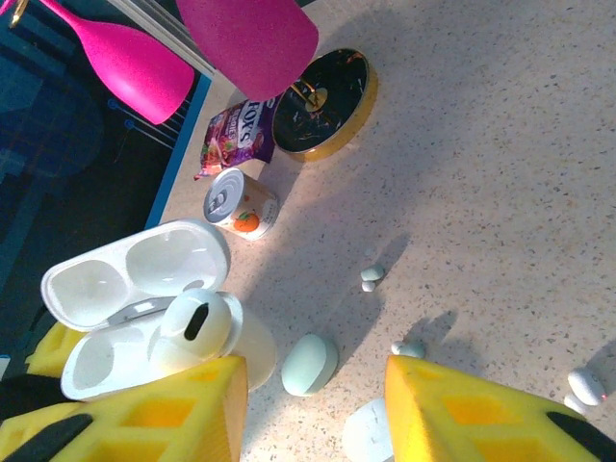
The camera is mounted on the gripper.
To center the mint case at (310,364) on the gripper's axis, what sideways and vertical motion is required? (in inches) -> Left by 0.1 inches and down by 7.2 inches.
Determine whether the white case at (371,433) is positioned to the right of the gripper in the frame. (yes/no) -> Yes.
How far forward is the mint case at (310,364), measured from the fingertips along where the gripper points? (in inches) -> 7.3 inches.
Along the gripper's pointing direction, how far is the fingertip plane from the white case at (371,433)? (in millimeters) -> 118 millimeters.
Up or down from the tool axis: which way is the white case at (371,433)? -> Down.
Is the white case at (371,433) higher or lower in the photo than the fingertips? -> Lower.
